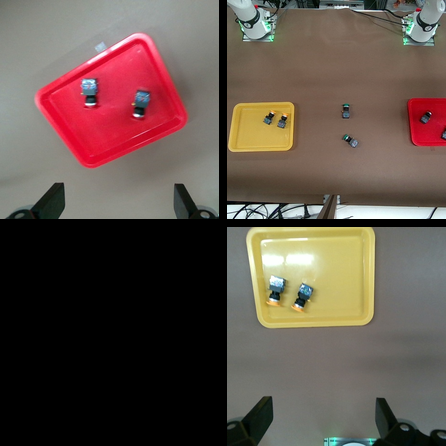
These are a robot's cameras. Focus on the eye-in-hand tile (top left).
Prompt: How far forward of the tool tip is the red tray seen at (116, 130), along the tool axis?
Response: 36.4 centimetres

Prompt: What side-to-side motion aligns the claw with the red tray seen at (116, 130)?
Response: 3.3 centimetres to the left

